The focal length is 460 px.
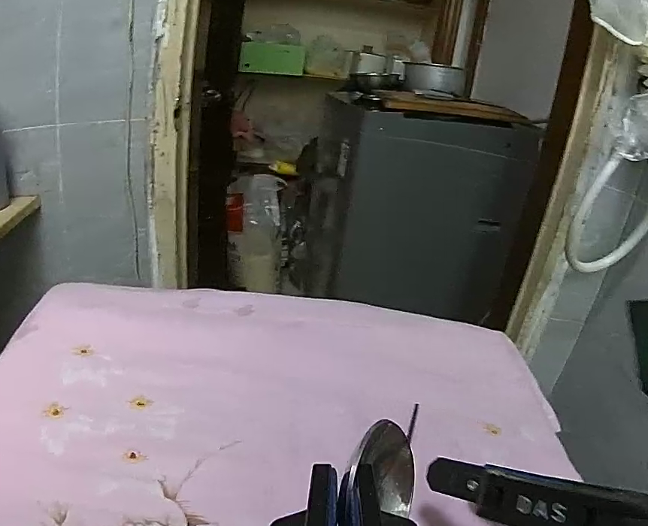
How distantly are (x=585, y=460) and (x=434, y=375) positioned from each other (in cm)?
65.1

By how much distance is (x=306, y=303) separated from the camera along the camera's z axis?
43.5cm

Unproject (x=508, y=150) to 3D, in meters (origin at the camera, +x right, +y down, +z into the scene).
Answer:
(0.461, -0.304, 1.101)

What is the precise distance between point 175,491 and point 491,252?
1.126 m

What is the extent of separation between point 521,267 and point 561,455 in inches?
25.34

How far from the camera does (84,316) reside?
36.9 centimetres

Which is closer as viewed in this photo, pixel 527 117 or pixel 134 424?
pixel 134 424

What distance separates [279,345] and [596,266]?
1.988 ft

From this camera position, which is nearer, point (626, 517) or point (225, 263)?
point (626, 517)

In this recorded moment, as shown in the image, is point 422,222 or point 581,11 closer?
point 581,11

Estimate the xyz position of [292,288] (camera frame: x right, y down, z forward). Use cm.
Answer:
(-12.2, 9.8, 181.5)

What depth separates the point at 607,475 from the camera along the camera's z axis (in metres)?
0.695

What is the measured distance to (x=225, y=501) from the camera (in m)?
0.244

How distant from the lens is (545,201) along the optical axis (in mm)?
828

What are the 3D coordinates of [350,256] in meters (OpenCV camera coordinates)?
(0.066, -0.016, 1.168)

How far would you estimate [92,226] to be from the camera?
0.716 meters

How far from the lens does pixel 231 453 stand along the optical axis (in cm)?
27.7

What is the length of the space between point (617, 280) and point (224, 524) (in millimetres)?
831

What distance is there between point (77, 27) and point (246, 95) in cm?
129.2

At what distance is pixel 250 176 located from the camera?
1.727 m

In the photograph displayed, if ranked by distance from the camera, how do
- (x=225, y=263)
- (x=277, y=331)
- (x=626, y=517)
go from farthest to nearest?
(x=225, y=263) → (x=277, y=331) → (x=626, y=517)

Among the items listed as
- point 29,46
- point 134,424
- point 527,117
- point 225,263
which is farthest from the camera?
point 225,263

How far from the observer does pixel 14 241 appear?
2.293ft
